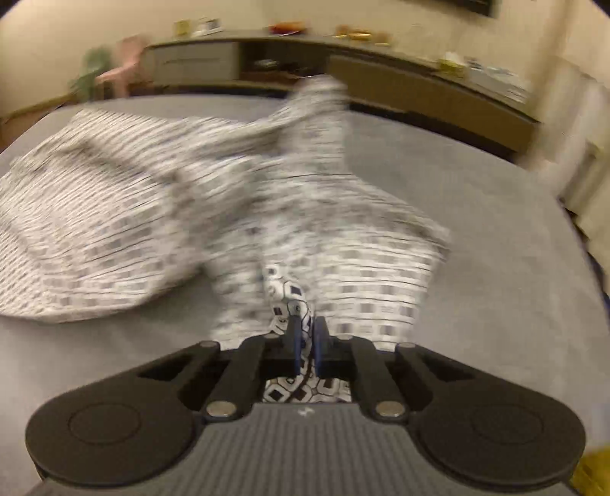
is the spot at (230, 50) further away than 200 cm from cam no
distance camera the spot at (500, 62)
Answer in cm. 110.5 cm
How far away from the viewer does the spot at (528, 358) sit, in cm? 19.5 cm
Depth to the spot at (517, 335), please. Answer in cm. 20.9 cm
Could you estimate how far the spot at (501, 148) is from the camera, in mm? 1281 mm
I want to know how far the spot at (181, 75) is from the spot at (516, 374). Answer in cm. 198.4 cm
